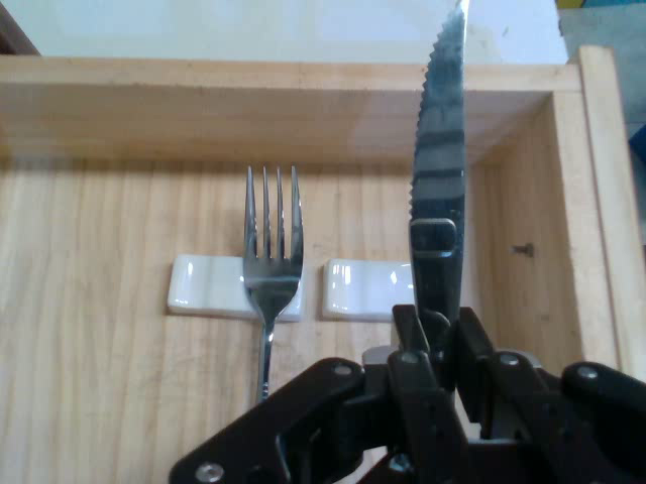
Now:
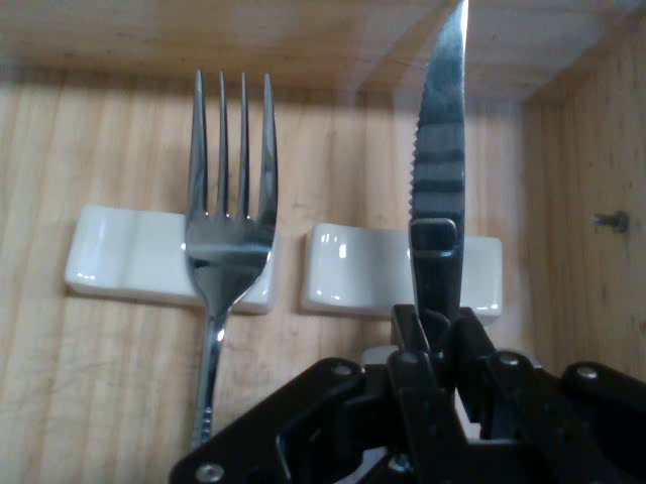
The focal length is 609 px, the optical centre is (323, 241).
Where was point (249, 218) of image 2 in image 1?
[285, 258]
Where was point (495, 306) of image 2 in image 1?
hidden
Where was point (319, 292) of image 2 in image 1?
[334, 305]
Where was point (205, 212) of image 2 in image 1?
[255, 255]
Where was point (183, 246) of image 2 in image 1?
[241, 278]
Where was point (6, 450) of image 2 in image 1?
[133, 418]
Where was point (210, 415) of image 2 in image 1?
[267, 388]
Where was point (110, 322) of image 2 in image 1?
[196, 331]
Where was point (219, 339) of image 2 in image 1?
[270, 339]
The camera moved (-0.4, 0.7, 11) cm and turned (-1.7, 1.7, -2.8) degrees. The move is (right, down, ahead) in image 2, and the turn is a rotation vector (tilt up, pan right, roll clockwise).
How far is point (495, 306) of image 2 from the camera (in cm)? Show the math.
Match in image 1: hidden, so can't triangulate
Estimated depth ≈ 22.0 cm
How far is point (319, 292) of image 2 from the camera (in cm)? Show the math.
Match in image 1: (334, 305)
Lens distortion: small
With the camera's turn undone = (334, 305) rotated by (1.7, -1.7, 2.8) degrees = (313, 287)
Shift in x = 313 - 319 = -6 px, too small to triangulate
Estimated depth ≈ 21.9 cm
